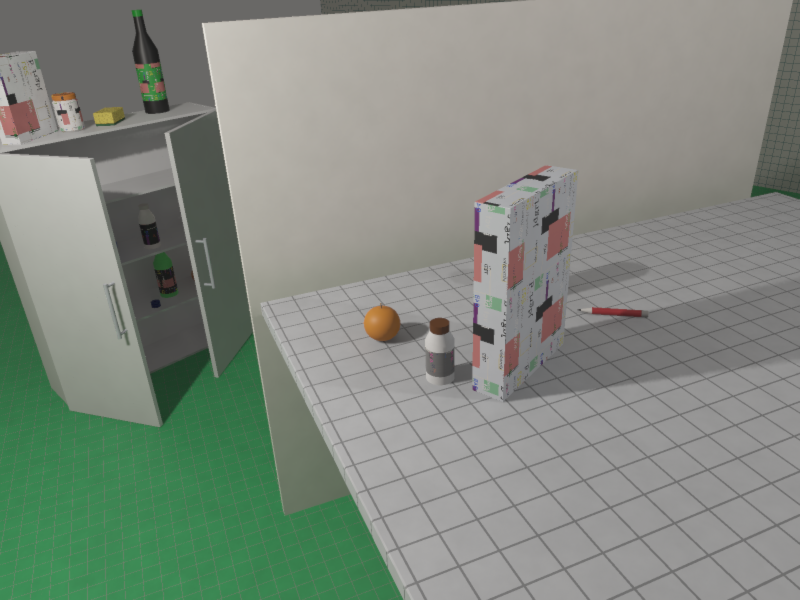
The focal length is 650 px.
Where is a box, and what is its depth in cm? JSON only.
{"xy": [521, 277], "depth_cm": 89.9}
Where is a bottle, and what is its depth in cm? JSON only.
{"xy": [440, 353], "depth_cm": 97.7}
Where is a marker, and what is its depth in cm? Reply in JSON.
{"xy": [616, 312], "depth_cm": 116.7}
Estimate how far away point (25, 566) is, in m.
1.527
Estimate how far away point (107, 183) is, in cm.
211.9
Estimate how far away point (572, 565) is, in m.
0.698
